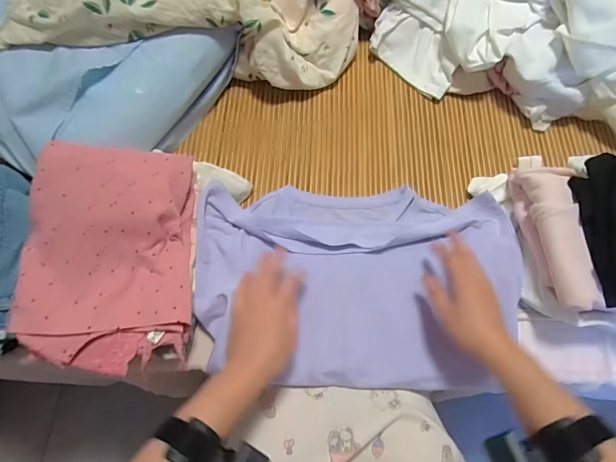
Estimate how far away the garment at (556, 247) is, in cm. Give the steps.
Endpoints: (543, 166), (577, 310)
Physical size ≈ 20.2 cm
Size in the image = sqrt((577 - 543)^2 + (310 - 166)^2) = 148 px
Focal length ≈ 360 px
Depth = focal length * physical size / size in the image = 360 * 20.2 / 148 = 49.1 cm
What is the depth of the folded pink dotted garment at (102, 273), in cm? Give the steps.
Endpoints: (101, 148), (101, 374)
Physical size ≈ 27.6 cm
Size in the image = 374 - 148 = 226 px
Depth = focal length * physical size / size in the image = 360 * 27.6 / 226 = 44.0 cm
